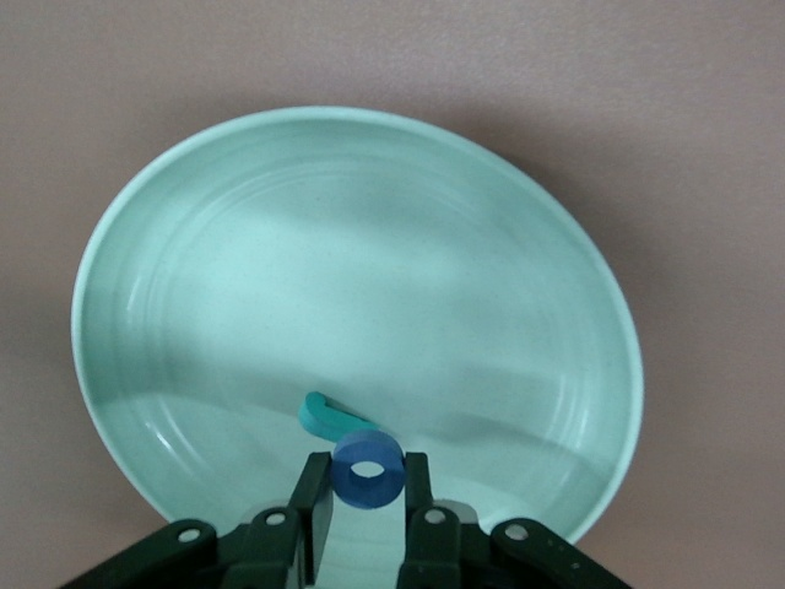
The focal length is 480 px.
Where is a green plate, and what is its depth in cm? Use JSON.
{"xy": [368, 246], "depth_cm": 16.2}
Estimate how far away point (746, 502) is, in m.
0.194
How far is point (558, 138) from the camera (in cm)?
14.7
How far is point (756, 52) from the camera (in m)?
0.133
